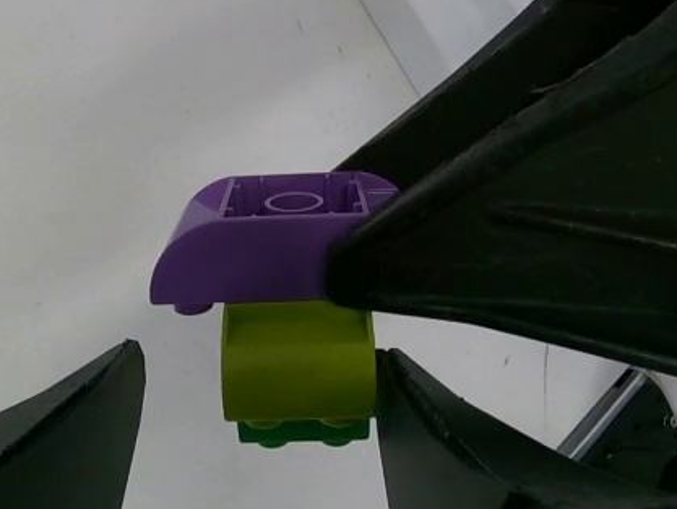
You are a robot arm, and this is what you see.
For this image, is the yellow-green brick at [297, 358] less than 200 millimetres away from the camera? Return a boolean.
true

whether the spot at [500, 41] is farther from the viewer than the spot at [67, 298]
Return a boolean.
false

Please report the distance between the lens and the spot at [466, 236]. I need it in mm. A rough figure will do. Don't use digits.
one hundred twenty millimetres

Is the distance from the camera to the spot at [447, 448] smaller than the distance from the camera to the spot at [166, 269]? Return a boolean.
true

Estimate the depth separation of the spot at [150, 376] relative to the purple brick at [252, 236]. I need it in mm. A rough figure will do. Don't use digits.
two hundred forty-nine millimetres

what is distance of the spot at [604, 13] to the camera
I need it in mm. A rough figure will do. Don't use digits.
one hundred forty-four millimetres

